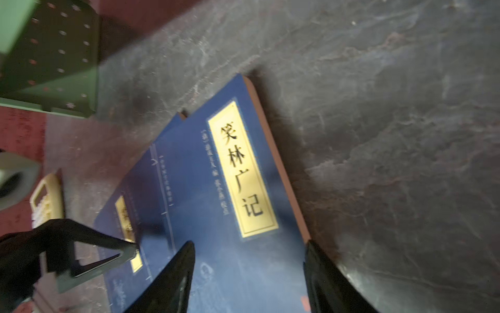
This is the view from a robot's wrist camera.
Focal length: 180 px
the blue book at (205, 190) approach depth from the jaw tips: 57 millimetres
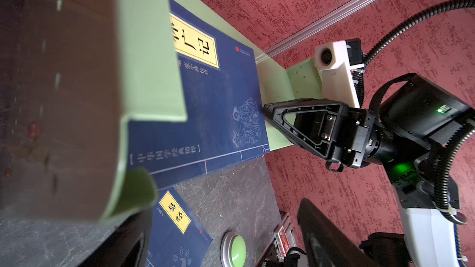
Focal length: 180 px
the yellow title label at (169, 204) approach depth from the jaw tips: 199 millimetres
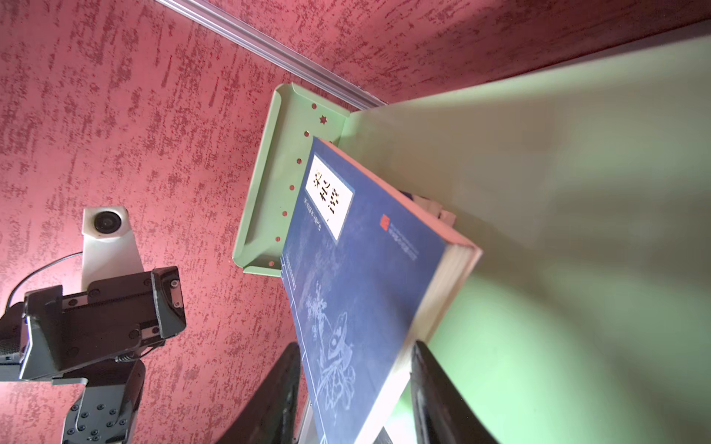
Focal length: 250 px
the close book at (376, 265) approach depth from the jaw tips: 31 millimetres
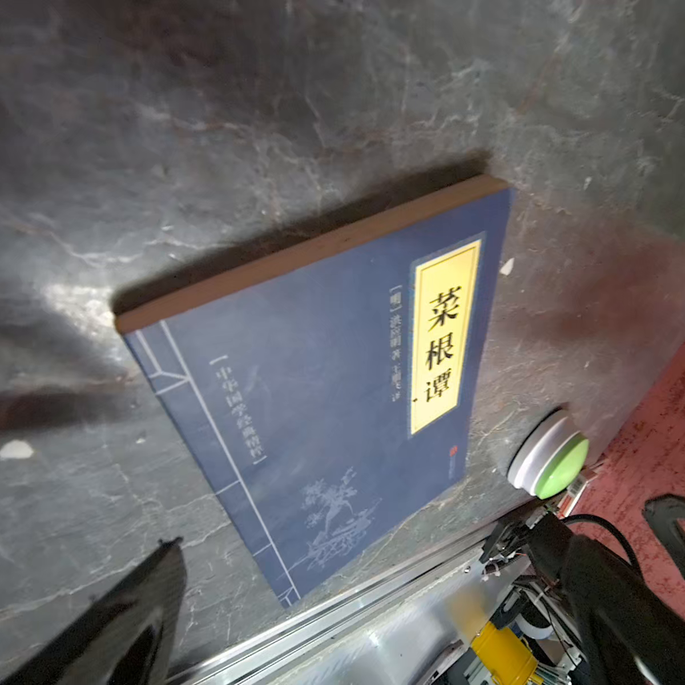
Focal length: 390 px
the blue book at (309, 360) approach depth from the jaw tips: 50 millimetres
